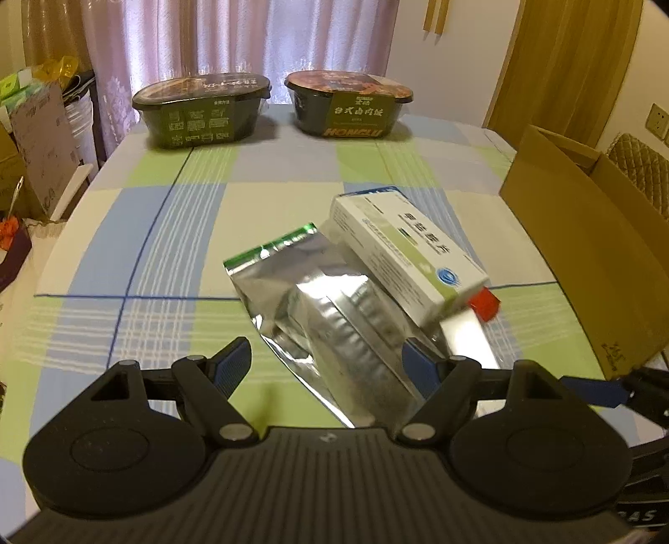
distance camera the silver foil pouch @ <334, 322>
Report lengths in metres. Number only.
0.201
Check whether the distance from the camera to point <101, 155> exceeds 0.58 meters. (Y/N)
Y.
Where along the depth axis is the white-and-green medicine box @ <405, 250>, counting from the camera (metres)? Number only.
0.224
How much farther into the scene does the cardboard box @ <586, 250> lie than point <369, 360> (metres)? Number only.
0.081
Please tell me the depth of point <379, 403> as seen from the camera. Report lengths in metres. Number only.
0.191
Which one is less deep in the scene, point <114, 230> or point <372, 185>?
point <114, 230>
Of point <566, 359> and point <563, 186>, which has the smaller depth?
point <566, 359>
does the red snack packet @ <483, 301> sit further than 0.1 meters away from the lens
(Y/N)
Y.
